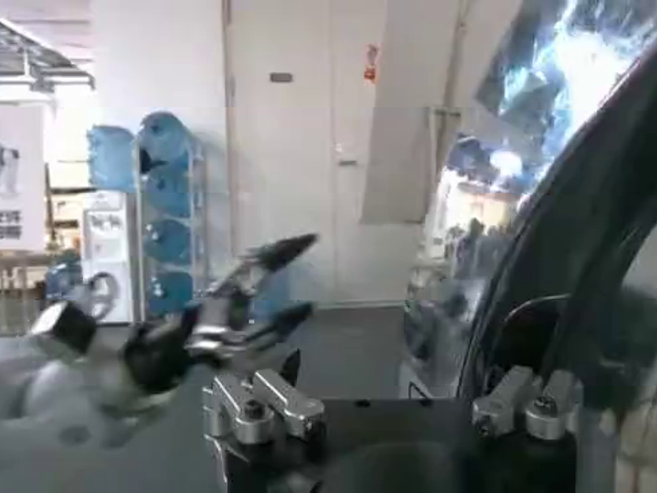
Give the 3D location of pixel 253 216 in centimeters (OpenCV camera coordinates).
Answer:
(-52.8, -21.2, 323.5)

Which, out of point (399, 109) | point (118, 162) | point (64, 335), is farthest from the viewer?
point (118, 162)

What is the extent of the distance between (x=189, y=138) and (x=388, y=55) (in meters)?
1.92

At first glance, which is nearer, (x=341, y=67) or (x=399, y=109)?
(x=399, y=109)

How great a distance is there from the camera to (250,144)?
3189mm

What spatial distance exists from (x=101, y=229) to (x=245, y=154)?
104.4 cm

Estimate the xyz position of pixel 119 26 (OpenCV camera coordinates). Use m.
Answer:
(-1.370, -1.449, 3.058)

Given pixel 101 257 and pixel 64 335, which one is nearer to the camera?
pixel 64 335

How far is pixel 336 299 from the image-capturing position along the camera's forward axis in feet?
11.02

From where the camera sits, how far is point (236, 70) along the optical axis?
3.13 m

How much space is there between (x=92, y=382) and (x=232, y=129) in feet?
9.63

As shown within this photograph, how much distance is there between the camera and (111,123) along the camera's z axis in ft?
10.14

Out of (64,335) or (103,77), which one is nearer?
(64,335)

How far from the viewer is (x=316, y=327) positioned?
2.86 meters

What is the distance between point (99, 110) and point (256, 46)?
1129 millimetres

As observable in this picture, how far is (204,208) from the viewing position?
3.19 m

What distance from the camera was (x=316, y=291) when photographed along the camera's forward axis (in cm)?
334.1

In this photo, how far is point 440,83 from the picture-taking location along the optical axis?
1.34m

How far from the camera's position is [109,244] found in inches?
115.15

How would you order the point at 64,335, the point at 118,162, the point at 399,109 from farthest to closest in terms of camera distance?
the point at 118,162 → the point at 399,109 → the point at 64,335

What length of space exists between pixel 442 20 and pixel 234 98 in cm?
212.5

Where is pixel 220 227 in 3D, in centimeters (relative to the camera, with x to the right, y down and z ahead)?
(-75.6, -13.4, 320.5)

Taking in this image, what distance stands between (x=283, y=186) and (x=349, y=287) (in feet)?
2.92
